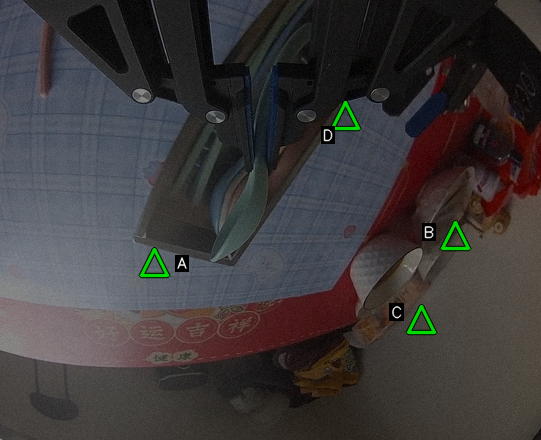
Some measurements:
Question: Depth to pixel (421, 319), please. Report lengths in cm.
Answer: Pixel (421, 319) sits about 60.4 cm away.

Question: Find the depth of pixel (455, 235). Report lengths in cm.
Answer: It's 48.8 cm away.

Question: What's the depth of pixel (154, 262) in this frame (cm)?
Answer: 22.3 cm, roughly.

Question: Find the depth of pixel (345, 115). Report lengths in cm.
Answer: Close to 21.9 cm.

